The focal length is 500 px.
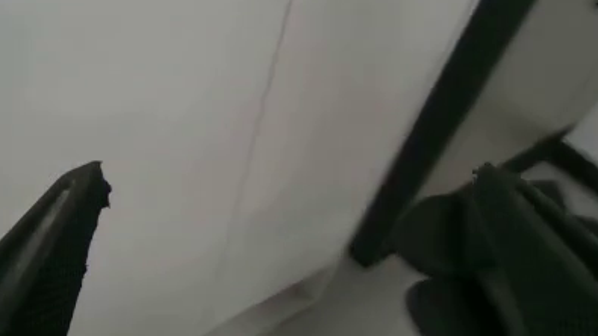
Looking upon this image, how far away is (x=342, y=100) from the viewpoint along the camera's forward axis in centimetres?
34.6

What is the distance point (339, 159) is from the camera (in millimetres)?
398

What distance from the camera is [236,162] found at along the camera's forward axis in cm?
30.2

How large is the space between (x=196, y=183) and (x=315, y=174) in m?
0.120

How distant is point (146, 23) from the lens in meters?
0.203

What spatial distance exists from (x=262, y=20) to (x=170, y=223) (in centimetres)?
12.9

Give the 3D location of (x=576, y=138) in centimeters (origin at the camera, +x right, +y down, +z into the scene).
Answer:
(64.4, -6.8, 120.6)

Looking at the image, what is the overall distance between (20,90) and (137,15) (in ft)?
0.180

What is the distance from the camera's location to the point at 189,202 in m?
0.291

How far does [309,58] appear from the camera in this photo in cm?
29.4

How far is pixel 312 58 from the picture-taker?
29.6 centimetres

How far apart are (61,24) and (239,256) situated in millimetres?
239

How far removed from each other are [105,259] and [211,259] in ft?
0.314

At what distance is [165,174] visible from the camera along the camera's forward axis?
262 millimetres

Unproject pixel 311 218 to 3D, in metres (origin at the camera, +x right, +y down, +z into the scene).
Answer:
(0.009, 0.044, 0.426)

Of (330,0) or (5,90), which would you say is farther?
(330,0)

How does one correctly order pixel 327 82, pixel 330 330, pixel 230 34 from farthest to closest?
pixel 330 330
pixel 327 82
pixel 230 34

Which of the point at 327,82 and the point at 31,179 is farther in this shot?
the point at 327,82

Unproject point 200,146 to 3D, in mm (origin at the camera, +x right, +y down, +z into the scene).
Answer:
(-55, -12, 270)

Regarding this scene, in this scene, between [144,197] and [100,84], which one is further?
[144,197]

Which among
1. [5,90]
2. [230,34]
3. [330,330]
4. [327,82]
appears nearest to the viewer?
[5,90]

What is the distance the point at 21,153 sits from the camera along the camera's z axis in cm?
19.0

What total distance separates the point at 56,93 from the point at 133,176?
6.7 centimetres
